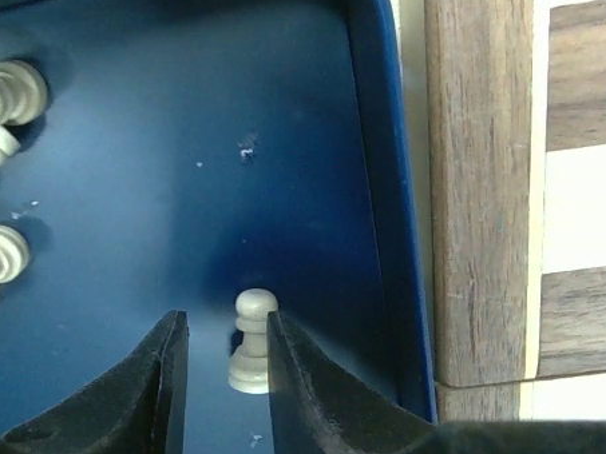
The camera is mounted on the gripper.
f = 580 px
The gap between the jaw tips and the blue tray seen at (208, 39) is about 7.0 centimeters.
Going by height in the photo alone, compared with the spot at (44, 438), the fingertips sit higher.
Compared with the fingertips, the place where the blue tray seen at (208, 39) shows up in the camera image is higher.
